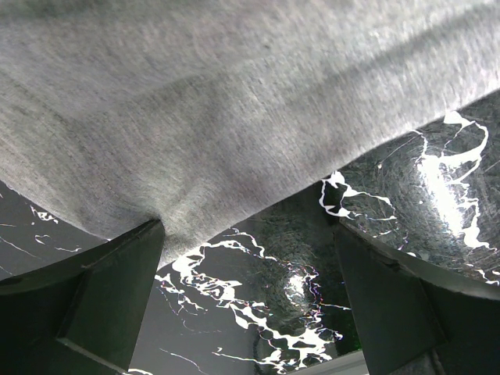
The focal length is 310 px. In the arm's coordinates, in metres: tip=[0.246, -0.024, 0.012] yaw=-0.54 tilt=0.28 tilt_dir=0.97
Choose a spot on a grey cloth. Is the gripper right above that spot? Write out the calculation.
Grey cloth: pixel (188, 113)
Going straight down, the gripper lands at: (247, 223)
Error right in the picture: about -0.024 m
Error up in the picture: about 0.057 m
Picture right, in the arm's axes = (cos(yaw), sin(yaw)) = (cos(-0.54), sin(-0.54)) = (0.858, -0.514)
Picture up, in the arm's axes = (-sin(yaw), cos(yaw)) = (0.514, 0.858)
Move = error right * picture right + error up * picture up = -0.024 * (0.858, -0.514) + 0.057 * (0.514, 0.858) = (0.009, 0.061) m
Target = tip + move = (0.246, -0.024) + (0.009, 0.061) = (0.255, 0.037) m
Distance to move = sqrt(0.009^2 + 0.061^2) = 0.062 m
Lined up (within 0.02 m)? 0.062 >= 0.02, so no
